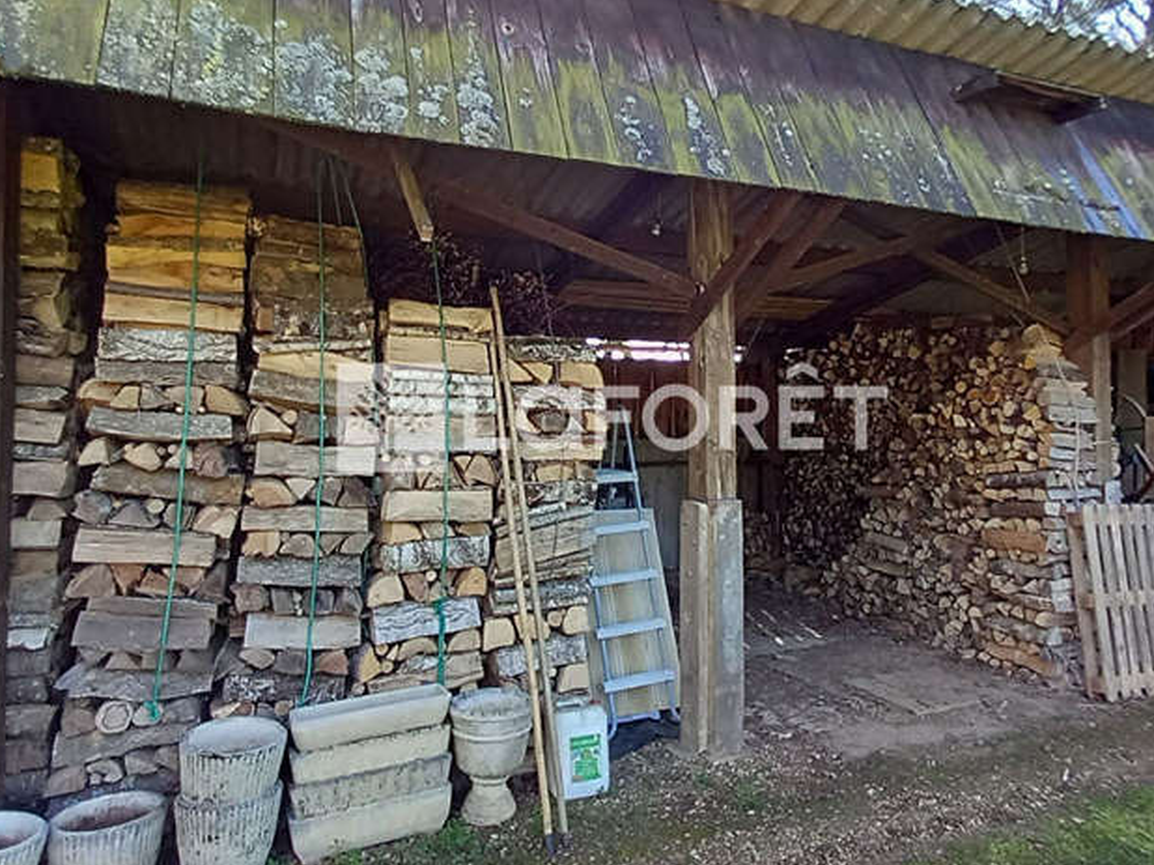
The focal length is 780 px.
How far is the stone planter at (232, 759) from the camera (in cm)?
257.4
